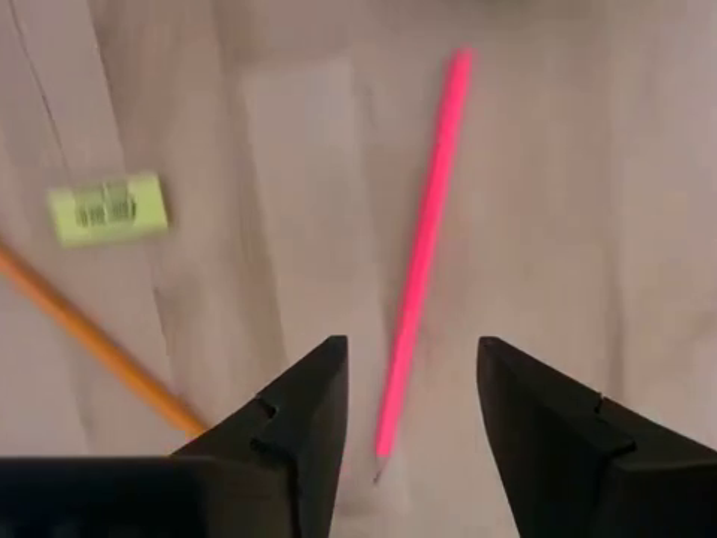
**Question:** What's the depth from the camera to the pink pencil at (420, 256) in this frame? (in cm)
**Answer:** Depth: 18.7 centimeters.

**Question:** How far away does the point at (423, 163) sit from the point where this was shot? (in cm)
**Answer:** Estimated at 18.1 centimeters.

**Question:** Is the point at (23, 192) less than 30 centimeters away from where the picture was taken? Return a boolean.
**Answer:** True

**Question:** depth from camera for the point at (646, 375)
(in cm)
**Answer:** It's 18.9 centimeters away.

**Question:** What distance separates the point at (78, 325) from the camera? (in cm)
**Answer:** The depth is 20.2 centimeters.

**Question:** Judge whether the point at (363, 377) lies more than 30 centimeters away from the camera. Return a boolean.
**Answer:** False

